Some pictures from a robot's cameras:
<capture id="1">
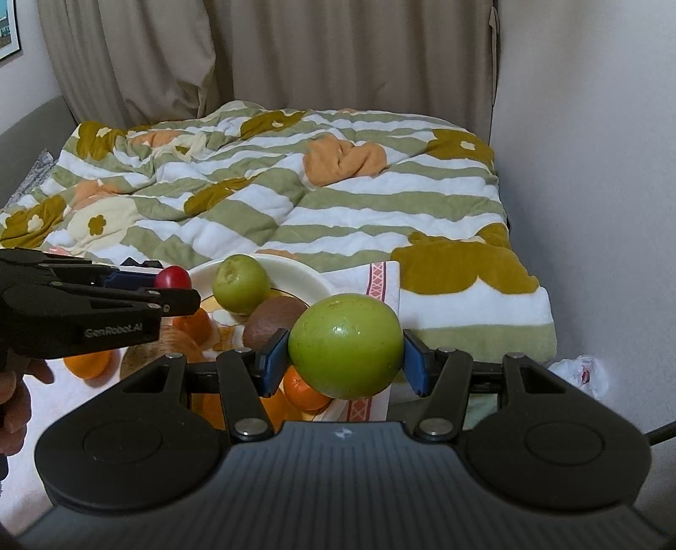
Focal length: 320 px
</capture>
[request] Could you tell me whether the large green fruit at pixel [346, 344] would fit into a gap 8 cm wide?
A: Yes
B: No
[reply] A: Yes
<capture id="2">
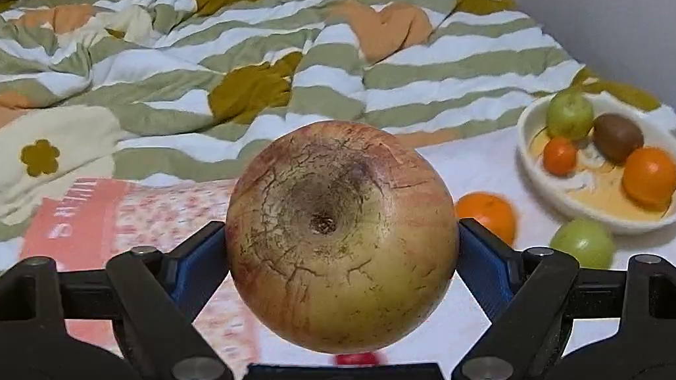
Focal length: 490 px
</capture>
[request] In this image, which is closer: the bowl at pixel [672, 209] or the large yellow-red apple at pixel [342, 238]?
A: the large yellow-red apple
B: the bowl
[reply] A: the large yellow-red apple
